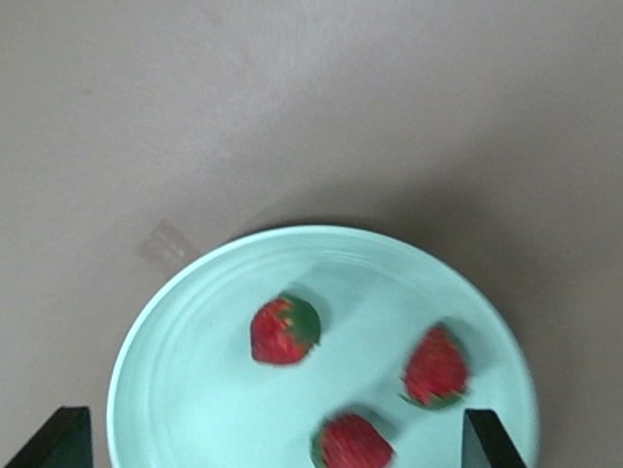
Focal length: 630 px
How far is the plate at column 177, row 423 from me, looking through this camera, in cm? I'd say 31.7 cm.
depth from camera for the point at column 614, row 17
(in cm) It's roughly 26.7 cm from the lens.
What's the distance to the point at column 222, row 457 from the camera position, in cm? About 32.1 cm.
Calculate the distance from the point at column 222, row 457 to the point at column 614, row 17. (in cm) Somewhere around 27.8 cm.
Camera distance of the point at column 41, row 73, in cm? Somewhere near 28.8 cm.
